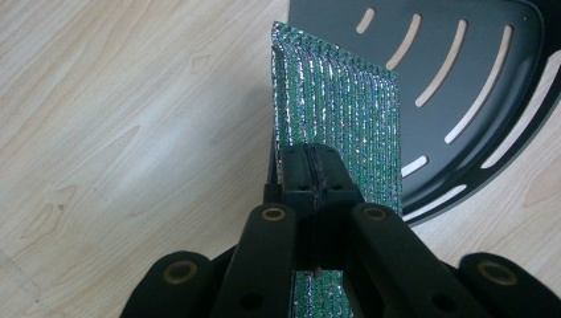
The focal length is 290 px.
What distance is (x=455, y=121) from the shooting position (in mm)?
244

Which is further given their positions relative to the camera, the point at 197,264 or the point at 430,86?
the point at 430,86

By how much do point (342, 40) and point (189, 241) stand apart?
214mm

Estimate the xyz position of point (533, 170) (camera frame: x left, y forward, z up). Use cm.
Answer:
(-21.9, 24.6, -0.9)

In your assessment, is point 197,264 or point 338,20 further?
point 338,20

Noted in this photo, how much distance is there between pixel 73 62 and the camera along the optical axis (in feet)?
0.794

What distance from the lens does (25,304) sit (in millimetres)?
237

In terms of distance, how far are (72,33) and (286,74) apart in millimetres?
229

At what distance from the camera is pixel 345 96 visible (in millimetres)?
152

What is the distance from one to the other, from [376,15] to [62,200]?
12.17 inches

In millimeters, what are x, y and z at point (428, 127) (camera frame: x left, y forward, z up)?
(-126, 244, 27)

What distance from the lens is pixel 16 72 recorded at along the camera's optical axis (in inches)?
9.49

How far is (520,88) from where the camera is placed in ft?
0.802

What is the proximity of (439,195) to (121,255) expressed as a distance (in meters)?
0.268

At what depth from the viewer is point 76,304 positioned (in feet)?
0.779

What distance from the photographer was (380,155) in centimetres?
16.9

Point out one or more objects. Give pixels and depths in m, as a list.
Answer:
- rack (457, 85): 0.245 m

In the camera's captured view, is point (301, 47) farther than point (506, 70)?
No
